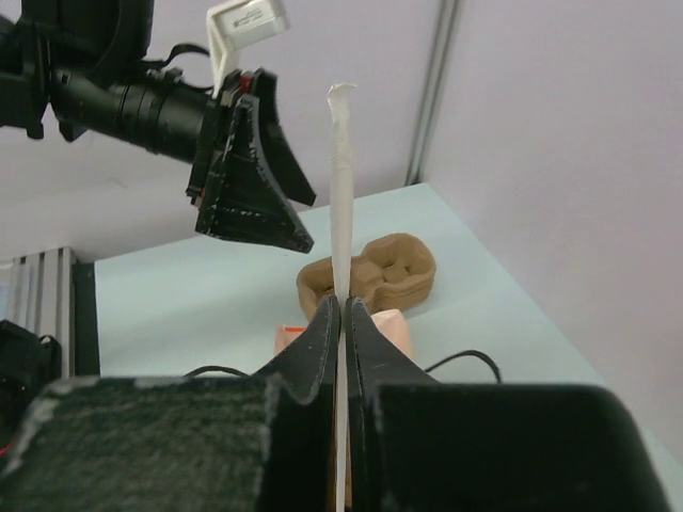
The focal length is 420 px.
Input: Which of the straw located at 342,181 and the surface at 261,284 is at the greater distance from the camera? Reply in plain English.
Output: Looking at the straw located at 342,181 and the surface at 261,284, the one further back is the surface at 261,284.
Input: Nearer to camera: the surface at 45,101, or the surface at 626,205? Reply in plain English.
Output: Comparing the surface at 45,101 and the surface at 626,205, the smaller distance from the camera belongs to the surface at 45,101.
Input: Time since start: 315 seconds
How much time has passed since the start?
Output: 315 seconds
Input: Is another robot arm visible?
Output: Yes, another robot arm is visible at the upper left.
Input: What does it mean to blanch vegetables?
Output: Boil briefly, then cool in ice water
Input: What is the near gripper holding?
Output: A long, thin white straw
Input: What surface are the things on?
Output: They are on a pale, light bluish tabletop.
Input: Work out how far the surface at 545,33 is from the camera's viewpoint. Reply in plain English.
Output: The depth of the surface at 545,33 is 57.6 centimeters.
